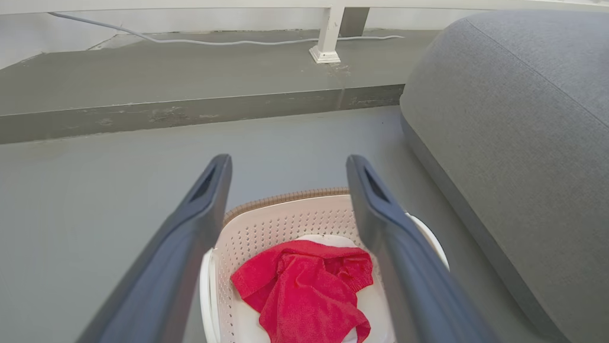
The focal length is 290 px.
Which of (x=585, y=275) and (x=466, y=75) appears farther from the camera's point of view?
(x=466, y=75)

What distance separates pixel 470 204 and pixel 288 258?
1.016ft

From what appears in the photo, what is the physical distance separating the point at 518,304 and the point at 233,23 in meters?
0.953

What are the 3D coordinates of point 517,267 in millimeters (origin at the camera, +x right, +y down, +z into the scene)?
(303, 136, 440)

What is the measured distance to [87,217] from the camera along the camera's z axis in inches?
18.96

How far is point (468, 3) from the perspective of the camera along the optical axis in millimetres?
774

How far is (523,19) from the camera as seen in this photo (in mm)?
458

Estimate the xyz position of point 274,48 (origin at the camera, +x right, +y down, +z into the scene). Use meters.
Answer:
(-0.086, -0.347, 0.786)

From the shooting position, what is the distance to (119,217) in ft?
1.615

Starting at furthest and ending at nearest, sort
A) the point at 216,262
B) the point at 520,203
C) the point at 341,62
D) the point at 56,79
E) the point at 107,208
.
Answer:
1. the point at 341,62
2. the point at 56,79
3. the point at 107,208
4. the point at 520,203
5. the point at 216,262

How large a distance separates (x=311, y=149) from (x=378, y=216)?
0.591m

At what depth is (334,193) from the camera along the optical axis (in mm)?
430

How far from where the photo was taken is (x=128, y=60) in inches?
25.83

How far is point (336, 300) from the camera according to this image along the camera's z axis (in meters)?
0.426

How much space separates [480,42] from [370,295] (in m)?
0.437

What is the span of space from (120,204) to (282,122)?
1.284ft

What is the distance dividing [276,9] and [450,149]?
66.5 centimetres

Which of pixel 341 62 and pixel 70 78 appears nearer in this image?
pixel 70 78

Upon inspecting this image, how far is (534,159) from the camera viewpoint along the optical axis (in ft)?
1.278

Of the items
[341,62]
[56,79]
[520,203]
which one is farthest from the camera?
[341,62]

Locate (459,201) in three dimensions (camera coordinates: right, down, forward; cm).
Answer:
(26.9, 5.1, 53.0)

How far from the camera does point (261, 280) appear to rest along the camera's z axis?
0.444 meters
